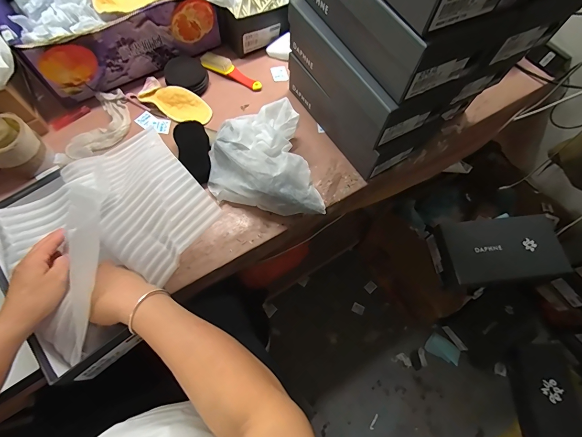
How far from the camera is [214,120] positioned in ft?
2.224

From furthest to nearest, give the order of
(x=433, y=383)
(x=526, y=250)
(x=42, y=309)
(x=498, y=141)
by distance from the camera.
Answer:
(x=433, y=383) > (x=498, y=141) > (x=526, y=250) > (x=42, y=309)

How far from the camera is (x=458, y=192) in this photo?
3.402ft

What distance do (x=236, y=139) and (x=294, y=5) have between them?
0.859 ft

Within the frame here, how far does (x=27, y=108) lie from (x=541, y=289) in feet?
5.096

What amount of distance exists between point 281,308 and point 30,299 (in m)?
0.903

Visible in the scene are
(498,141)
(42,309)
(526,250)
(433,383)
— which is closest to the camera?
(42,309)

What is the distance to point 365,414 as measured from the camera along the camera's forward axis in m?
1.043

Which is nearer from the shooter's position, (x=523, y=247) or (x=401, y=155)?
(x=401, y=155)

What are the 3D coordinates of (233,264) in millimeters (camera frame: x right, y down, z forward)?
(-105, 85, 566)

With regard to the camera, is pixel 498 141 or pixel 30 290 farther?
pixel 498 141

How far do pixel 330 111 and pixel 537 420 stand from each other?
1.207 metres

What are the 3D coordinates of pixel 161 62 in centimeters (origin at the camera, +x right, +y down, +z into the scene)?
(-29.7, -35.6, 70.6)

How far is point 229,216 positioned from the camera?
0.576 m

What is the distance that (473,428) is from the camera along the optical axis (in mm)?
1039

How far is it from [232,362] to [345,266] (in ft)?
3.172

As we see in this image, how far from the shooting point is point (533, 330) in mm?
1106

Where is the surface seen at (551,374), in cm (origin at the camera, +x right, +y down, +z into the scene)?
(86.6, 51.7, 102.5)

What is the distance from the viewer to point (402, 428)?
3.390 feet

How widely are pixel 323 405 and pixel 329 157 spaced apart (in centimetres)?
88.3

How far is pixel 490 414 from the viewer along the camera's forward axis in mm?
1050

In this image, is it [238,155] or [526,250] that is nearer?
[238,155]

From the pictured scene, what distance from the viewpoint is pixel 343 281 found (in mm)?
1224
